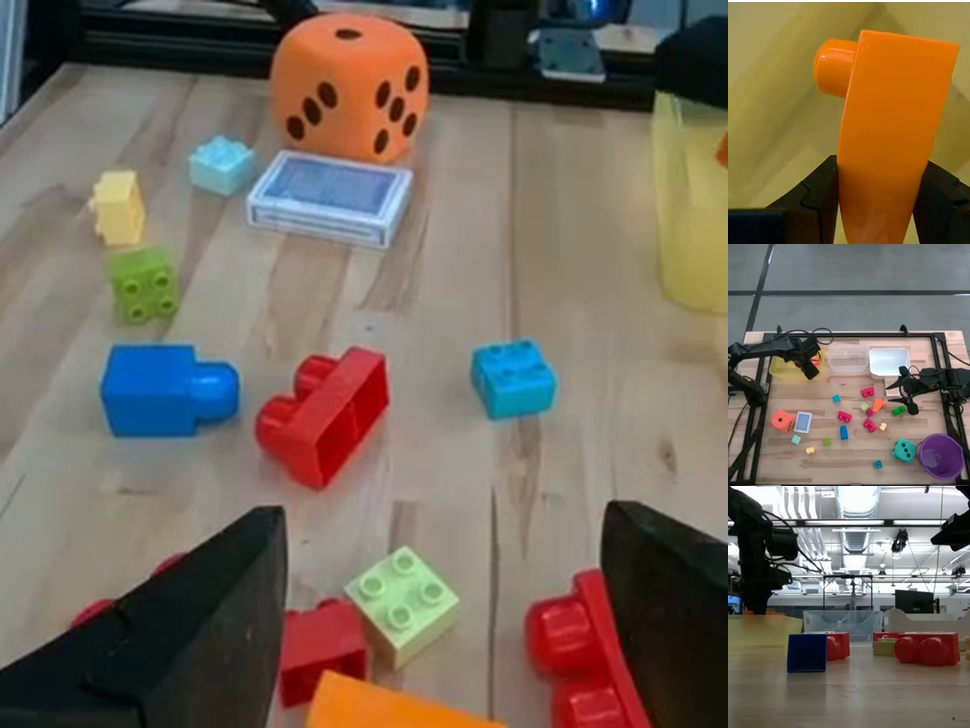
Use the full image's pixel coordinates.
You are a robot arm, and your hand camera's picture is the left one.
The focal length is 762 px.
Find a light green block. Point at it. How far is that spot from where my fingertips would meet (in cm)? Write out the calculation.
Where the fingertips would meet: pixel (462, 548), depth ≈ 10.9 cm
Light green block: pixel (406, 600), depth ≈ 28.4 cm
Forward = object depth - fingertip depth = 28.4 - 10.9 = 17.5 cm
Right of the fingertips ≈ -0.4 cm
Down from the fingertips ≈ 4.9 cm
Straight-line distance = sqrt(forward^2 + right^2 + down^2) = sqrt(17.5^2 + (-0.4)^2 + 4.9^2) = 18.2 cm
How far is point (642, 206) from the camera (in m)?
0.517
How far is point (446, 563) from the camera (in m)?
0.319
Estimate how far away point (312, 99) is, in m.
0.499
